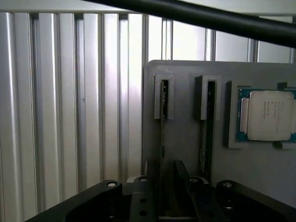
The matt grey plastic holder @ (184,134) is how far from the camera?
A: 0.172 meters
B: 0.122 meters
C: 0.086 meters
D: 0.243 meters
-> A
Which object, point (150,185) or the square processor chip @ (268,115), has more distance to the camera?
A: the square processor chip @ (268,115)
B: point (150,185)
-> A
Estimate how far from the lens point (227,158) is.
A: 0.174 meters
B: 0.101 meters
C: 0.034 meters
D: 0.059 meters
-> A
